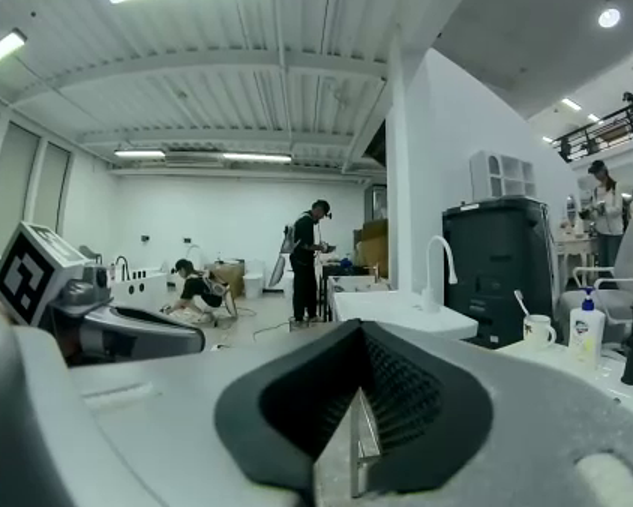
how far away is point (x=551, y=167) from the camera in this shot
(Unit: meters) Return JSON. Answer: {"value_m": 2.18}
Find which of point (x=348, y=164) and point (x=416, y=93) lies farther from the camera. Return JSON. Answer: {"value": "point (x=348, y=164)"}
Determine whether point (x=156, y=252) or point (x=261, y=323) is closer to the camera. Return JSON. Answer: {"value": "point (x=261, y=323)"}
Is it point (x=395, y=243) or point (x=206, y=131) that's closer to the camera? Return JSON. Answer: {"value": "point (x=395, y=243)"}
